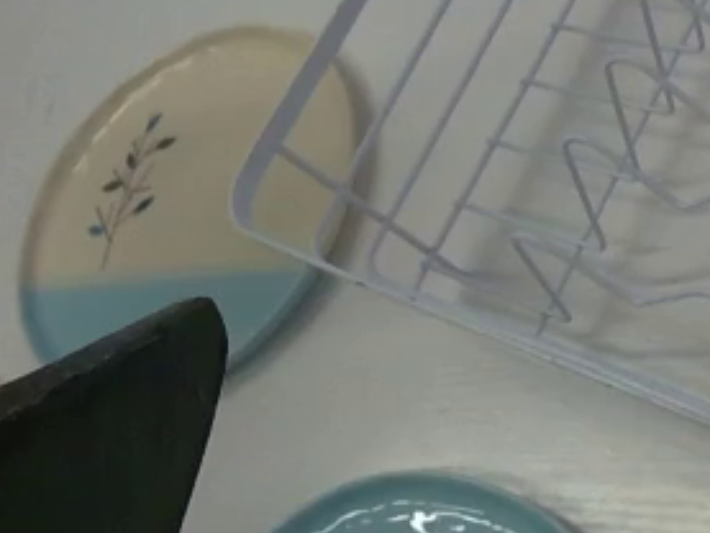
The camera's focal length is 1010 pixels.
the surface at 329,96 camera range ... 50 cm
distance the surface at 272,203 to the surface at 175,275 ... 6 cm
the surface at 11,183 distance to camera ... 63 cm
camera distance difference the surface at 175,275 vs the surface at 554,34 ... 7 cm
spatial distance the surface at 554,34 to the surface at 406,508 ... 22 cm
